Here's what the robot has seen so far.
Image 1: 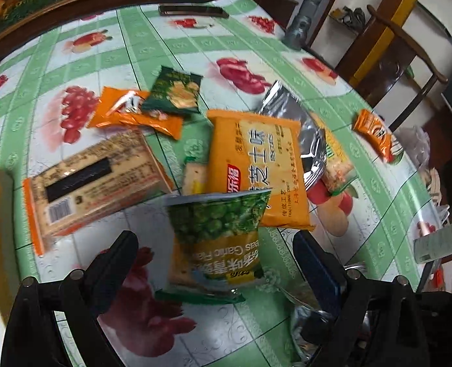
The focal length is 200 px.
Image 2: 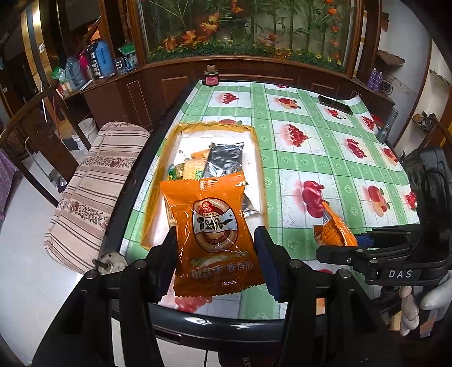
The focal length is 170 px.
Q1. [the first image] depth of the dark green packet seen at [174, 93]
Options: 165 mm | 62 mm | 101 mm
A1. 165 mm

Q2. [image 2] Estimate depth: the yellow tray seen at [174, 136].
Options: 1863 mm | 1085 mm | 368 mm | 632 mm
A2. 368 mm

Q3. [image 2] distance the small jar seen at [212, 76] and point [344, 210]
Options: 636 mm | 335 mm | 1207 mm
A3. 636 mm

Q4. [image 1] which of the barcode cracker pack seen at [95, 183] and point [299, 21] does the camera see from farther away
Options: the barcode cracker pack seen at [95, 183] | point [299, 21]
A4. point [299, 21]

